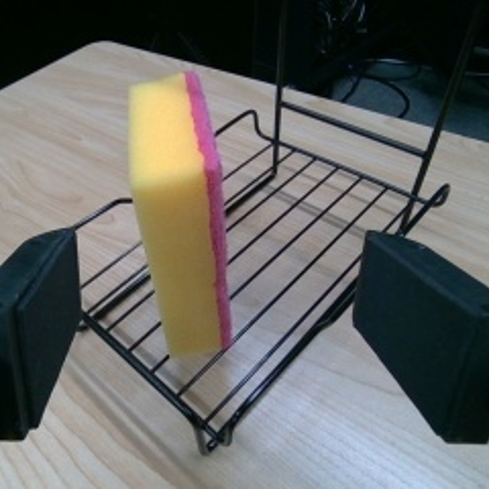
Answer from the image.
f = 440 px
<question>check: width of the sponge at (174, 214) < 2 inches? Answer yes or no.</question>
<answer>Yes</answer>
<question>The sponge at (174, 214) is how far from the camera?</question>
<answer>I'd say 14.6 centimetres.</answer>
